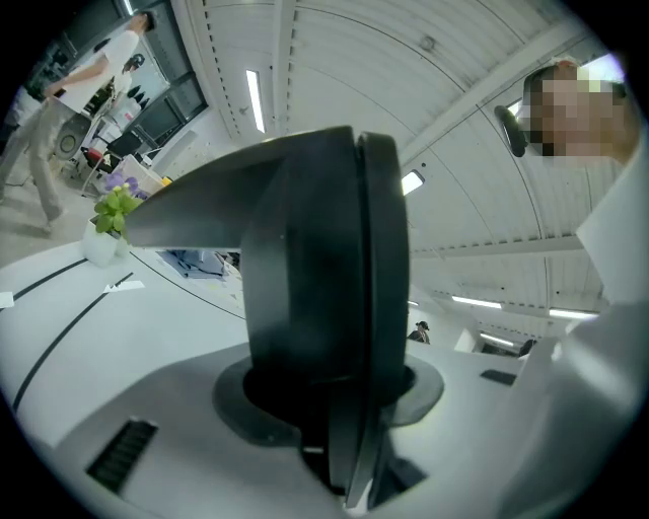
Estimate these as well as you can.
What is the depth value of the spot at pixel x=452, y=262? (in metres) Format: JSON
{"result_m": 2.74}
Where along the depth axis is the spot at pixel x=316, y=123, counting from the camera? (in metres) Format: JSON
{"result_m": 1.98}
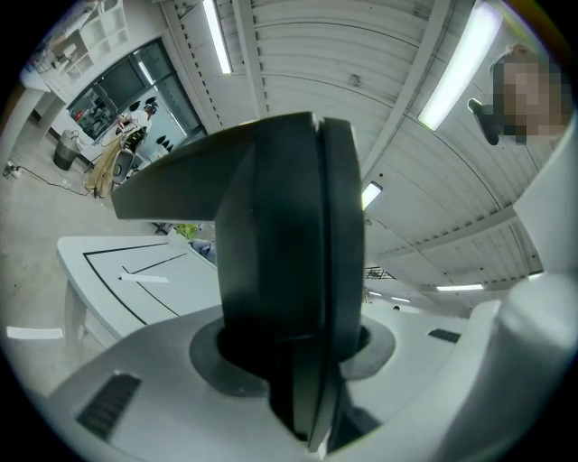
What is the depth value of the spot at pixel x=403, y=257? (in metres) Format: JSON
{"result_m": 3.10}
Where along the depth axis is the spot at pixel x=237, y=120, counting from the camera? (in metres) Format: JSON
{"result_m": 2.67}
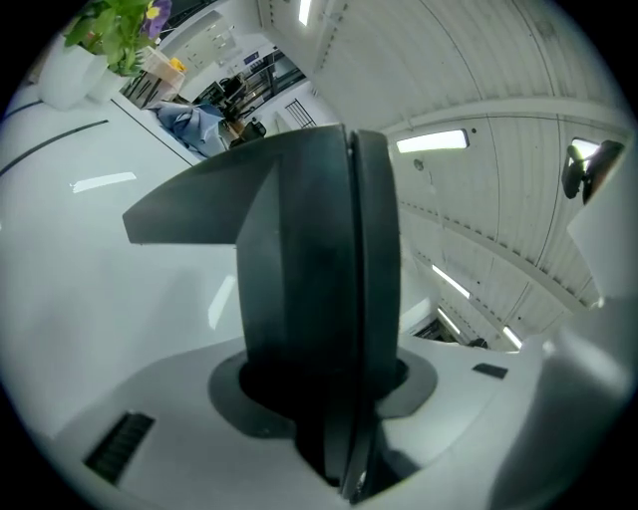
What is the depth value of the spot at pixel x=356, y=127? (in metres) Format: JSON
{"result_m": 2.92}
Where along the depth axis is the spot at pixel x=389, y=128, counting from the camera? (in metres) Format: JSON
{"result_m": 2.01}
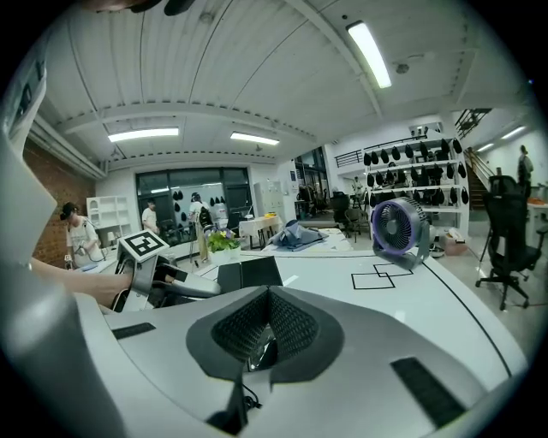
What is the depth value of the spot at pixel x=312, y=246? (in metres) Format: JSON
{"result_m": 0.93}
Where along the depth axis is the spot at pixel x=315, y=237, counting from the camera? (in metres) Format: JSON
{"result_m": 1.01}
